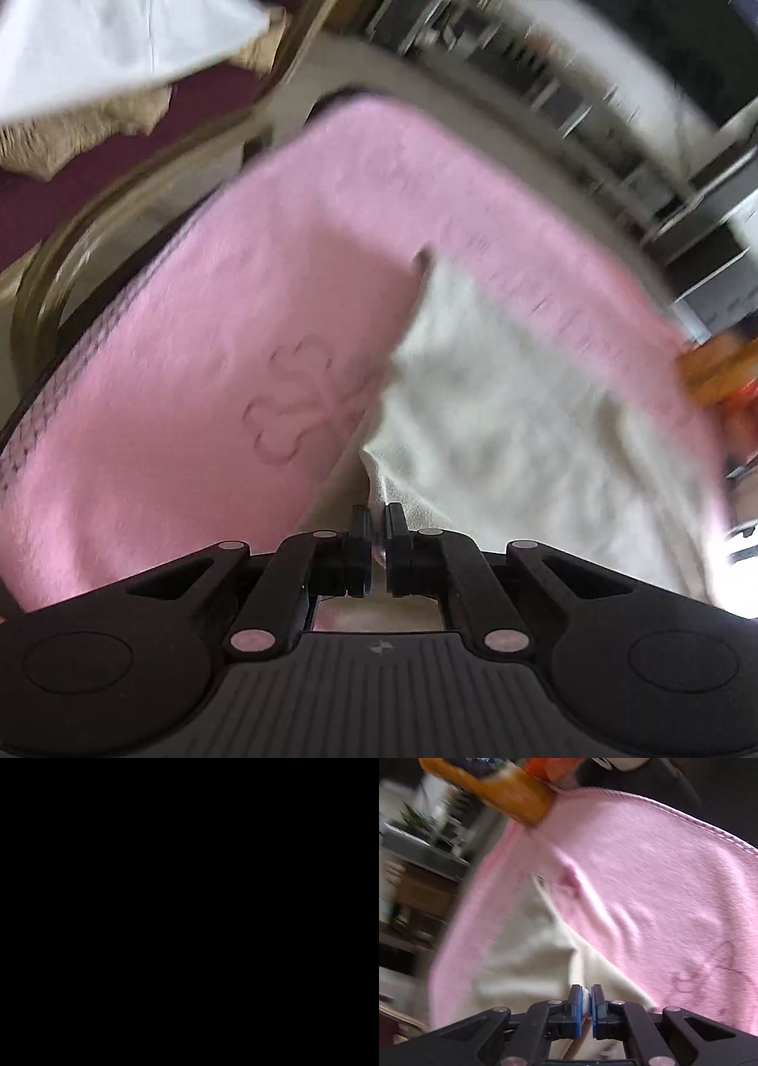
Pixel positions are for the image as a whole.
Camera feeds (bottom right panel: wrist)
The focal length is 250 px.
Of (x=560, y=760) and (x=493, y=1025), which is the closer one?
(x=493, y=1025)

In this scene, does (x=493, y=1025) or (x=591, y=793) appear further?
(x=591, y=793)

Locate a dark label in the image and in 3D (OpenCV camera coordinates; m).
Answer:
(481, 775), at (-0.142, -0.220, 0.348)

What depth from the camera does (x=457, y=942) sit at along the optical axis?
55.8 centimetres

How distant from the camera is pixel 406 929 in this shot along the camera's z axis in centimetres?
229.5

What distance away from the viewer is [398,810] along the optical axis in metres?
1.88

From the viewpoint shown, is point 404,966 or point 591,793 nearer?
point 591,793

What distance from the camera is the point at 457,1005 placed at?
438 mm

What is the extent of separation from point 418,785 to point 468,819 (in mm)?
633

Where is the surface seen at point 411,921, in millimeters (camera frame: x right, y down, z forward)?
(-1626, 67, 2273)

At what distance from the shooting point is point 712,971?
142 millimetres

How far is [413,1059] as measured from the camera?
5.0cm

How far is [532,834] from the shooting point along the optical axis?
0.43 m

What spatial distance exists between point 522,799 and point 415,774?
7.102 ft

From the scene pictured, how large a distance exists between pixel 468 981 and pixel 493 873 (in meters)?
0.23

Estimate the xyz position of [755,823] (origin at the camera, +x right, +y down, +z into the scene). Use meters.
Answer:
(0.144, -0.073, 0.150)

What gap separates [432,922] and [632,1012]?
269.8 cm

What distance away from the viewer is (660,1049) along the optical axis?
0.06m
